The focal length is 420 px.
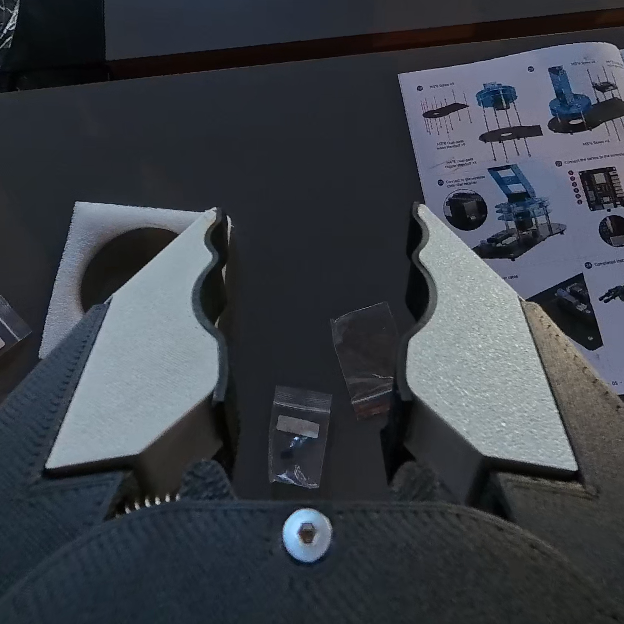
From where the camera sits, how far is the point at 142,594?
0.052 meters

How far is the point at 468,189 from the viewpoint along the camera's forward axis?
0.325 metres

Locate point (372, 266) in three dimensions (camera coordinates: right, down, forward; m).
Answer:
(0.048, -0.039, 0.321)

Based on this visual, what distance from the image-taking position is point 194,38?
33.6 cm

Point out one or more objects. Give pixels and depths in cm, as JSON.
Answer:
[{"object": "dark table", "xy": [280, 152], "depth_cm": 32.8}]

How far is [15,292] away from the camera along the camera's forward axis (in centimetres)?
31.6

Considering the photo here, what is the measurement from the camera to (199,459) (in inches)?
3.06

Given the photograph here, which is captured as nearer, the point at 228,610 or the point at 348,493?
the point at 228,610

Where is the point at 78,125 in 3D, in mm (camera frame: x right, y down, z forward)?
(-194, -158, 327)

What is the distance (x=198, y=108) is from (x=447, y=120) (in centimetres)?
21.3

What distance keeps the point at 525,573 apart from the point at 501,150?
0.349 meters

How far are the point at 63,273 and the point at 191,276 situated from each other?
25.7 cm

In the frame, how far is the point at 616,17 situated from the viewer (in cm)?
35.1

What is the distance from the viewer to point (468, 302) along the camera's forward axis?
0.091m

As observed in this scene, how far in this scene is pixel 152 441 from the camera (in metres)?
0.069
